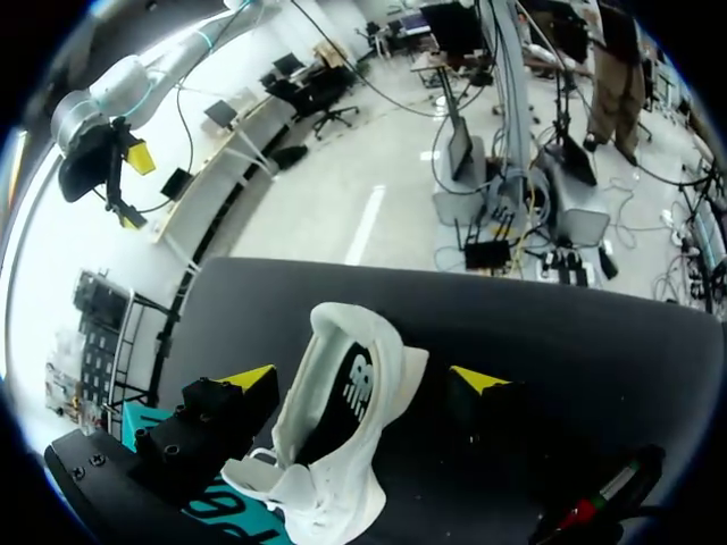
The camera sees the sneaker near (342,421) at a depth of 0.203m.
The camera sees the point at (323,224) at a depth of 1.671m.
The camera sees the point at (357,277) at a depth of 0.317m.
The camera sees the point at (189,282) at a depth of 2.338m.
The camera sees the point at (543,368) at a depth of 0.171m.
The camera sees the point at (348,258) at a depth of 1.408m.
